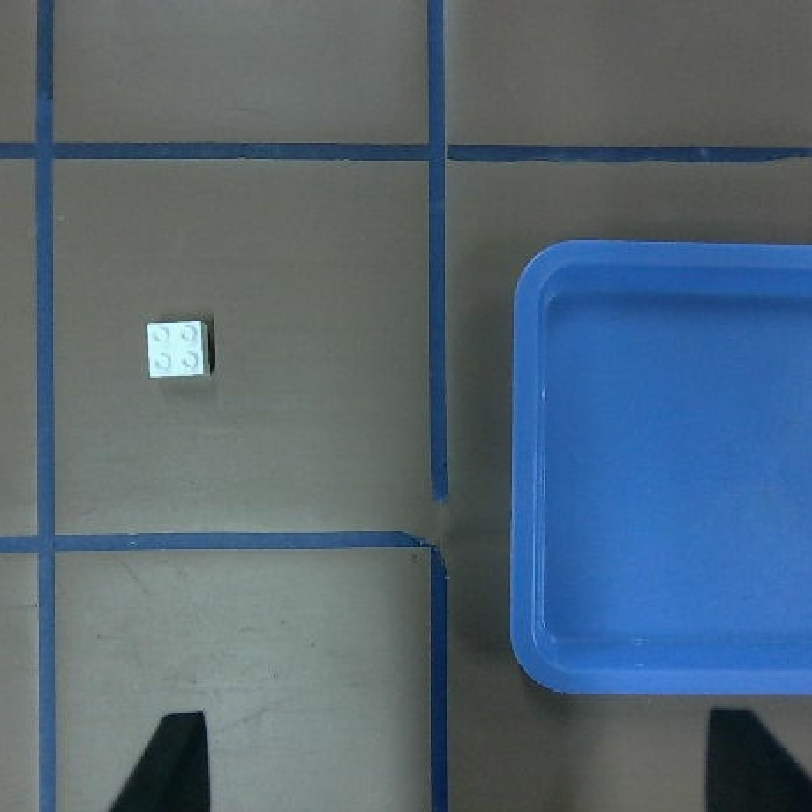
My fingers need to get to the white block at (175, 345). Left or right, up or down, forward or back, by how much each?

148 mm to the left, 69 mm up and 339 mm forward

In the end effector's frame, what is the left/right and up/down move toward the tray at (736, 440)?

196 mm to the right and 9 mm up

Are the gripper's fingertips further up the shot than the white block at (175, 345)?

no

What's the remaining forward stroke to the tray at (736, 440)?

~355 mm

